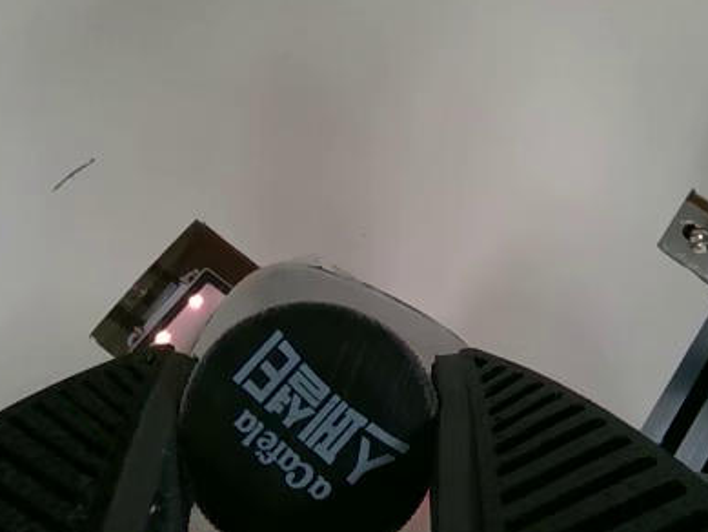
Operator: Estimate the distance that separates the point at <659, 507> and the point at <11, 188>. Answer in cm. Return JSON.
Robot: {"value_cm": 31.7}
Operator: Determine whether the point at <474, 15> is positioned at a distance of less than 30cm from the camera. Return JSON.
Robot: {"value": false}
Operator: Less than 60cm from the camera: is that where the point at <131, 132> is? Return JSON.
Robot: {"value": true}
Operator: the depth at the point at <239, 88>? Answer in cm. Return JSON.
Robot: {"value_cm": 35.2}
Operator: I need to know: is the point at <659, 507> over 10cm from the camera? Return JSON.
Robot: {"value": false}
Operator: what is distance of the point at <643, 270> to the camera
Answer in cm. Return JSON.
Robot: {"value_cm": 34.8}
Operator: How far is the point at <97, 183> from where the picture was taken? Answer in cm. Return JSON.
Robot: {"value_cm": 33.1}
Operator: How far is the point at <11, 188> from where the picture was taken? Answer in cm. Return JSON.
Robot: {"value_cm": 32.6}
